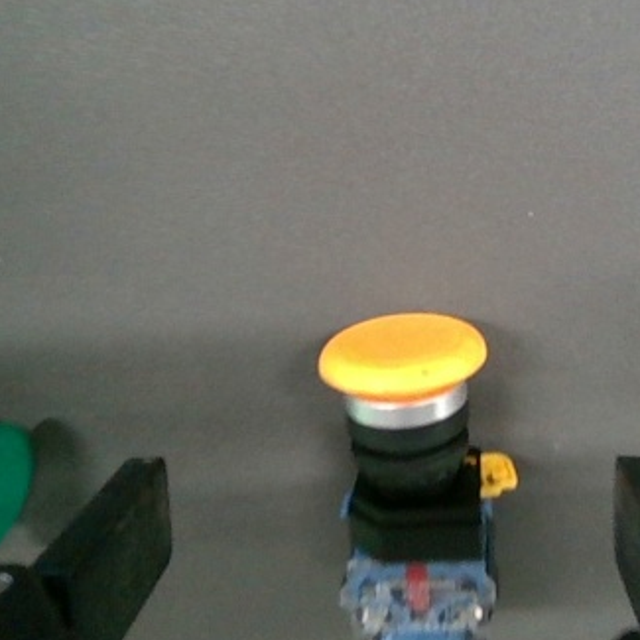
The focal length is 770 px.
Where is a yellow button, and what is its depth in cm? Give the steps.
Location: (396, 359)
Opposite edges: (320, 357), (485, 357)
Span in the image = 485 − 320 = 165 px
Physical span ≈ 3.9 cm
Depth = focal length × physical span ÷ span in the image = 770 × 3.9 ÷ 165 = 18.2 cm
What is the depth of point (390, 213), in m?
0.194
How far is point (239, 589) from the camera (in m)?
0.213
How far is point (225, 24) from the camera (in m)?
0.189
